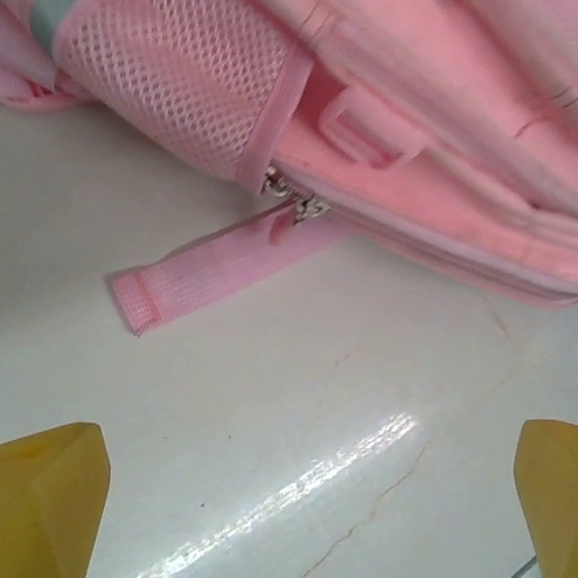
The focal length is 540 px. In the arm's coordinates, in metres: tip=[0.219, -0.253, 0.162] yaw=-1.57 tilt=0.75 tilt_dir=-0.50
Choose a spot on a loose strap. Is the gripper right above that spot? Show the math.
Loose strap: pixel (207, 278)
Going straight down, the gripper lands at: (169, 393)
Error right in the picture ≈ 0.015 m
Error up in the picture ≈ 0.049 m
Picture right, in the arm's axes = (cos(yaw), sin(yaw)) = (cos(-1.57), sin(-1.57)) = (0.001, -1.000)
Picture up, in the arm's axes = (-sin(yaw), cos(yaw)) = (1.000, 0.001)
Move = error right × picture right + error up × picture up = 0.015 × (0.001, -1.000) + 0.049 × (1.000, 0.001) = (0.049, -0.015) m
Target = tip + move = (0.219, -0.253) + (0.049, -0.015) = (0.268, -0.268) m
Length of the move = √(0.049² + (-0.015)²) = 0.051 m
Lined up (within 0.02 m)? 0.051 ≥ 0.02, so no
